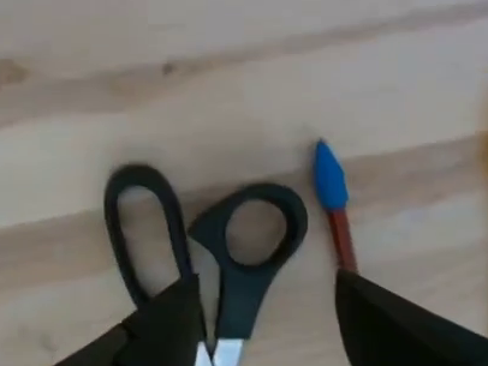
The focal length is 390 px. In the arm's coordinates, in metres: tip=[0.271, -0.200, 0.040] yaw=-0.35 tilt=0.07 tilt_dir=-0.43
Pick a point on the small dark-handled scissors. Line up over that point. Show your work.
Small dark-handled scissors: at (244, 279)
Going straight down, the gripper lands at: (242, 212)
Error right in the picture ≈ 0.000 m
Error up in the picture ≈ -0.027 m
Picture right, in the arm's axes = (cos(yaw), sin(yaw)) = (cos(-0.35), sin(-0.35)) = (0.939, -0.343)
Picture up, in the arm's axes = (-sin(yaw), cos(yaw)) = (0.343, 0.939)
Move = error right · picture right + error up · picture up = 0.000 · (0.939, -0.343) + (-0.027) · (0.343, 0.939) = (-0.009, -0.025) m
New position = tip + move = (0.271, -0.200) + (-0.009, -0.025) = (0.262, -0.225) m
Distance to move = √((-0.009)² + (-0.025)²) = 0.027 m
Lined up already (within 0.02 m)? 0.027 ≥ 0.02, so no
